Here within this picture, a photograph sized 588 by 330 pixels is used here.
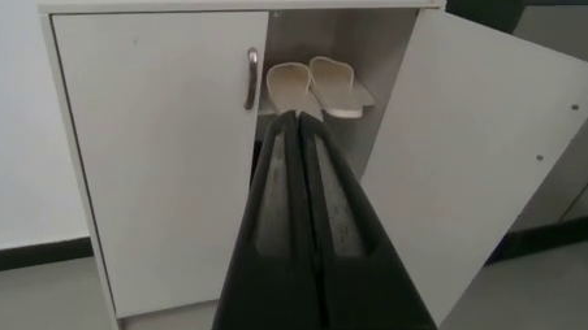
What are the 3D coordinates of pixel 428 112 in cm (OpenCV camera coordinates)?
(20.1, -8.0, 65.5)

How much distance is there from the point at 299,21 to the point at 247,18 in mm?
363

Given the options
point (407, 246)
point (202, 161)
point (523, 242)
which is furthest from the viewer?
point (523, 242)

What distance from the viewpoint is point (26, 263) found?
3.180 ft

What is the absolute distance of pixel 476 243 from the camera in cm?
70.9

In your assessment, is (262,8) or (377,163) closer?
(262,8)

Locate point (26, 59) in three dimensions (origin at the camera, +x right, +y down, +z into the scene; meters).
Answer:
(-0.458, -0.181, 0.689)

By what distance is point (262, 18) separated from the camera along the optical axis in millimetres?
490

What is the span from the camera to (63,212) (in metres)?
0.928

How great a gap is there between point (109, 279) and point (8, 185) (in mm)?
343

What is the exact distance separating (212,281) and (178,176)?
303mm

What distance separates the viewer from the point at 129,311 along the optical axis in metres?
0.791

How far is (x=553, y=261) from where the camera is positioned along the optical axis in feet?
4.337

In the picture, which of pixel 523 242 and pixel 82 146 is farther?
pixel 523 242

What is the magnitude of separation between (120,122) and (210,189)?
18.7 cm

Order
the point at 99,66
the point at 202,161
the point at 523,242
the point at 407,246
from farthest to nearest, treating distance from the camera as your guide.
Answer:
the point at 523,242
the point at 407,246
the point at 202,161
the point at 99,66

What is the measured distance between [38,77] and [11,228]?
1.287 feet

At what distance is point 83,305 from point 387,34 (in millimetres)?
858

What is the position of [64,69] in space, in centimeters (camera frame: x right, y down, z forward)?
(-24.7, -10.3, 43.8)

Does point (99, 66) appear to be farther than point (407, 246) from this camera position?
No

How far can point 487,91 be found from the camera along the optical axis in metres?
0.587

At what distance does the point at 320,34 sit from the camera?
862 mm

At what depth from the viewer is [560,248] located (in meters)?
1.361
